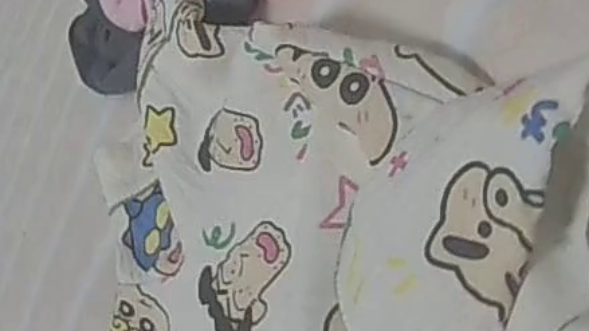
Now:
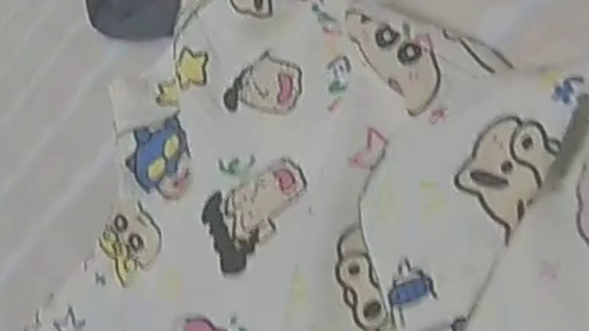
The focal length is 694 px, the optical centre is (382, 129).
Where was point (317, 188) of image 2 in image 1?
[297, 258]
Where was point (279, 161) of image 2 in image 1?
[260, 225]
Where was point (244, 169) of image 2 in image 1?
[227, 239]
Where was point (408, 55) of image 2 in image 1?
[353, 91]
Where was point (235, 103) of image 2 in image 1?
[207, 163]
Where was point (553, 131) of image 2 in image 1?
[530, 179]
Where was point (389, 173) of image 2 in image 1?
[356, 245]
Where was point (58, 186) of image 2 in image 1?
[84, 261]
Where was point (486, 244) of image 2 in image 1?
[477, 330]
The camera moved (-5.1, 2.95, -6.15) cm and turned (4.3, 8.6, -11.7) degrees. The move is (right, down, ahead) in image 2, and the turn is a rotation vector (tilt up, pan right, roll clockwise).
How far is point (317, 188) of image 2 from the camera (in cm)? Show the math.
Match in image 1: (297, 258)
Lens distortion: small
Without the rotation = (297, 258) rotated by (-4.3, -8.6, 11.7) degrees = (155, 286)
Parallax in x = 155 - 317 = -162 px
Pixels from centre = 155 - 382 = -227 px
Depth = (focal length * move right - pixels from centre * move ahead) / parallax = (694 * (-5.1) - (-227) * (-6.15)) / (-162) = (-3539.4 - 1396.05) / (-162) = -4935.45 / (-162) = 30.5 cm
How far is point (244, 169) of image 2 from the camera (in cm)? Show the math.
Match in image 1: (227, 239)
Lens distortion: small
Without the rotation = (227, 239) rotated by (-4.3, -8.6, 11.7) degrees = (84, 253)
Parallax in x = 84 - 244 = -160 px
Pixels from centre = 84 - 382 = -298 px
Depth = (focal length * move right - pixels from centre * move ahead) / parallax = (694 * (-5.1) - (-298) * (-6.15)) / (-160) = (-3539.4 - 1832.7) / (-160) = -5372.1 / (-160) = 33.6 cm
